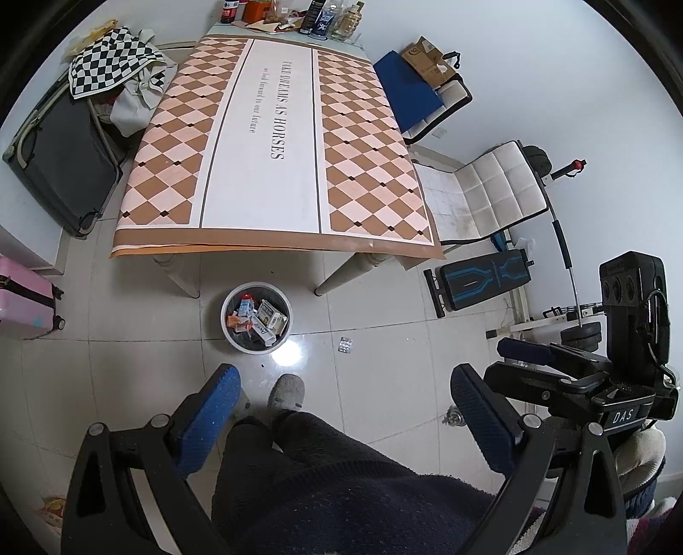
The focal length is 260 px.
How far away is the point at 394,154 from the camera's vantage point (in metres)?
0.63

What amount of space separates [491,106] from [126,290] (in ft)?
7.77

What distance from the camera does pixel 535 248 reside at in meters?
1.76

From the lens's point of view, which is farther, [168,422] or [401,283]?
[401,283]

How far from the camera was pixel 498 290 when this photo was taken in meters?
1.57

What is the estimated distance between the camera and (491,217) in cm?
110.9

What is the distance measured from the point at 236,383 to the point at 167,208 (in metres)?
0.42

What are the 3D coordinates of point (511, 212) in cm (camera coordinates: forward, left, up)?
(102.0, -79.1, 36.6)

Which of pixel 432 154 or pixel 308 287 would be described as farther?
pixel 432 154

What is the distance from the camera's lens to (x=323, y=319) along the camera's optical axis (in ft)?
3.90

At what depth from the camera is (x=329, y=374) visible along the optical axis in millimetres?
1143

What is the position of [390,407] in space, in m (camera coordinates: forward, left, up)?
(1.231, -0.236, -0.605)

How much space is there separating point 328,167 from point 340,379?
929mm

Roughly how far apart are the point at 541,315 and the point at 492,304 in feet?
1.61

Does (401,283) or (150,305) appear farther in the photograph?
(401,283)

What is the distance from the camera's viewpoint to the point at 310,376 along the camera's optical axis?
1.10 meters

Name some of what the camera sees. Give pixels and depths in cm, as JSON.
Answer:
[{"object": "bench", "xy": [273, 141], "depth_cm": 48.9}, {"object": "slipper", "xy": [287, 392], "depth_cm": 98.8}, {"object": "white bin", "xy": [256, 317], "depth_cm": 89.1}, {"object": "white chair", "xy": [483, 192], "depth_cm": 112.1}, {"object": "small silver blister pack", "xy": [345, 345], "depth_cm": 120.5}]

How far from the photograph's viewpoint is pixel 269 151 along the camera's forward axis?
1.569 ft
